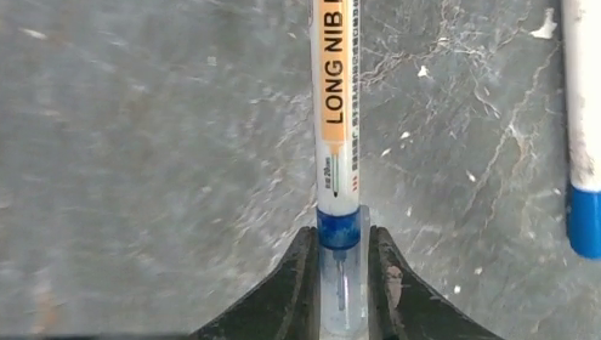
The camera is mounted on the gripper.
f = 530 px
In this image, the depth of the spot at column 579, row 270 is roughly 215mm.
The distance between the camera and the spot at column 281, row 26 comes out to 199mm.
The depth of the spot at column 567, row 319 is 226mm.
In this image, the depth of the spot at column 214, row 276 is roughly 254mm.
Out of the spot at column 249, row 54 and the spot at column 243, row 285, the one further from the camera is the spot at column 243, row 285.
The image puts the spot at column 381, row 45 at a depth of 194mm.
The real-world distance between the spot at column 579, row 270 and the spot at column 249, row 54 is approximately 166mm.
